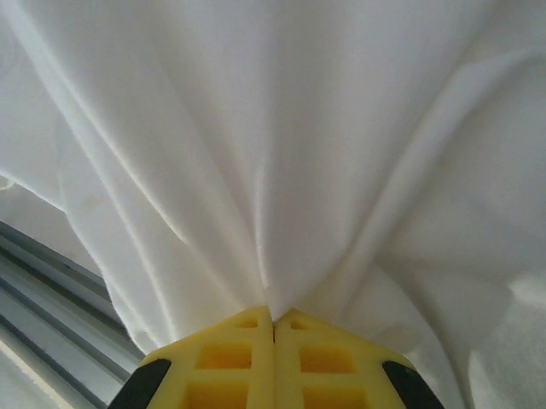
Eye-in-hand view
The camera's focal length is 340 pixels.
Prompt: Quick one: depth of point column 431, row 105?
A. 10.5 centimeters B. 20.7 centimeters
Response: A. 10.5 centimeters

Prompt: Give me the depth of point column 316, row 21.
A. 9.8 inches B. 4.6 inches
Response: B. 4.6 inches

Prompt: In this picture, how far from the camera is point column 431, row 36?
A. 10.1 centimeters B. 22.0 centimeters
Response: A. 10.1 centimeters

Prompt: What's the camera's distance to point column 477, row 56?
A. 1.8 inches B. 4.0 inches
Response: B. 4.0 inches

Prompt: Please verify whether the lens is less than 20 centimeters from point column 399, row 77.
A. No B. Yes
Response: B. Yes

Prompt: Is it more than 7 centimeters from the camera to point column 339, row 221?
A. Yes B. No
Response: A. Yes

